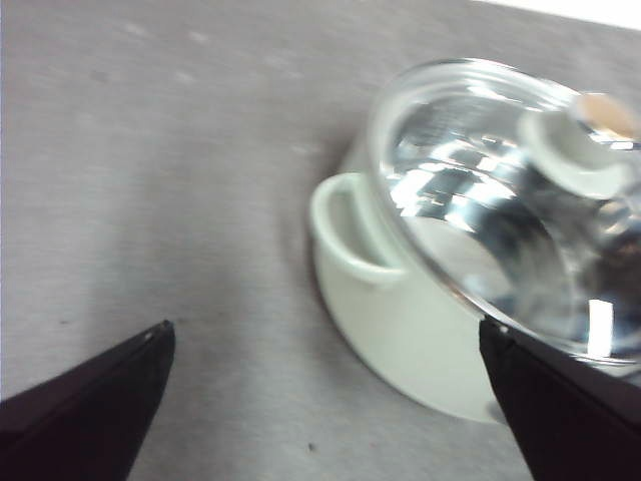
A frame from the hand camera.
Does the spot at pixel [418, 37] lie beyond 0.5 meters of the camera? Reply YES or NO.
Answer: YES
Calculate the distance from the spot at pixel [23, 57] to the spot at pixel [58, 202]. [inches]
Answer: Approximately 6.8 inches
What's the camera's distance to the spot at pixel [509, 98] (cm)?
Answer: Approximately 36.0 centimeters
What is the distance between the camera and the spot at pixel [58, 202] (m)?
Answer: Approximately 0.345 meters
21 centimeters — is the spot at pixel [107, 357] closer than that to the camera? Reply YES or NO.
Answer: YES
